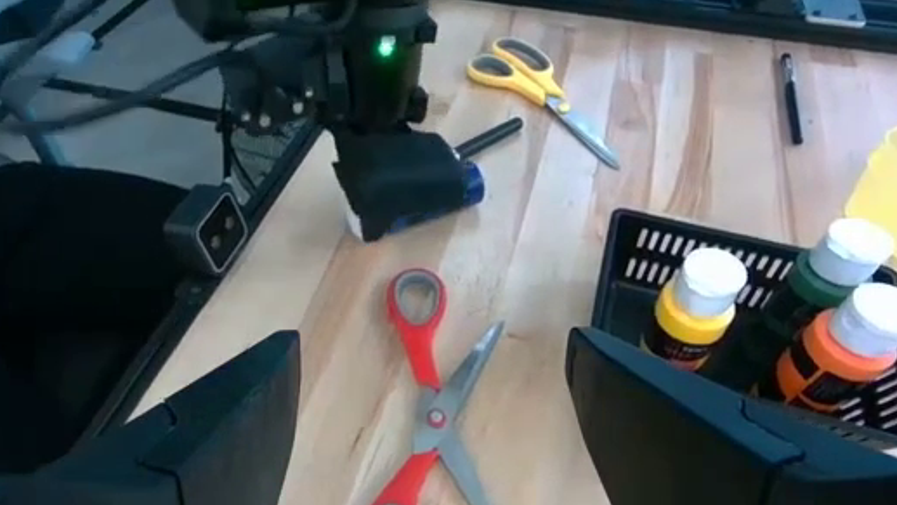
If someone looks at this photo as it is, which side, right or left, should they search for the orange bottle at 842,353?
right
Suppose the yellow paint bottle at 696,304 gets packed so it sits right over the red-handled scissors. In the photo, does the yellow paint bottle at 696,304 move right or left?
left
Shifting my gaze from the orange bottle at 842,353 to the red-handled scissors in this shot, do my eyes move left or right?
left
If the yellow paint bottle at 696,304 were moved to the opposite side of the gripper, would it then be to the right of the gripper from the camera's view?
no
